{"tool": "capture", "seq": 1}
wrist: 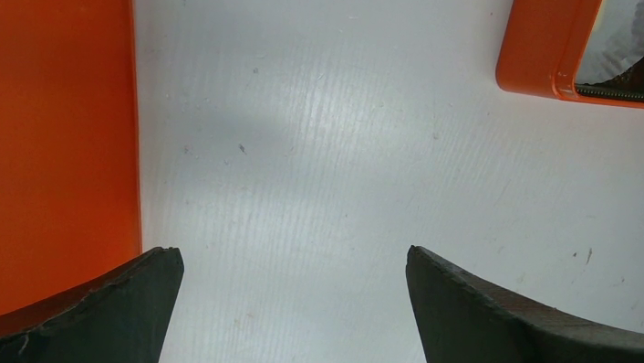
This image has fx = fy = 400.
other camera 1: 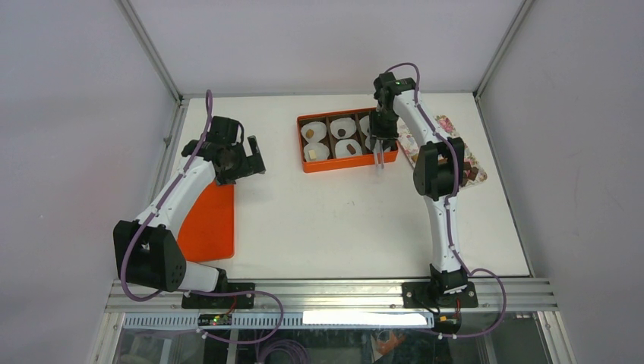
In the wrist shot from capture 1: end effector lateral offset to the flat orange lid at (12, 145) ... Left: 15.9cm
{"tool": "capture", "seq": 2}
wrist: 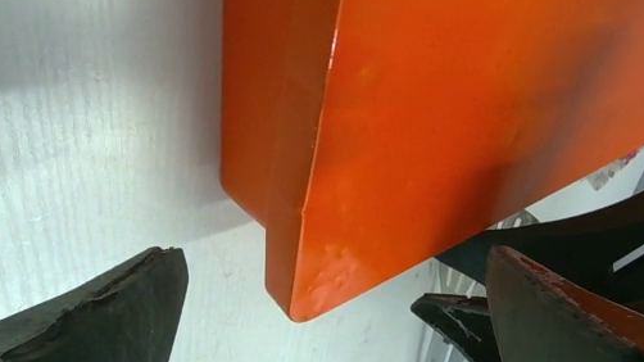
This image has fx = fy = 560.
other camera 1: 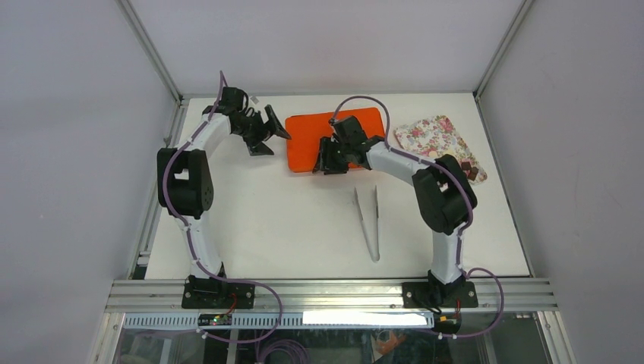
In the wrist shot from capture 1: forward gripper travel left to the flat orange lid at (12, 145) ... 8.5cm
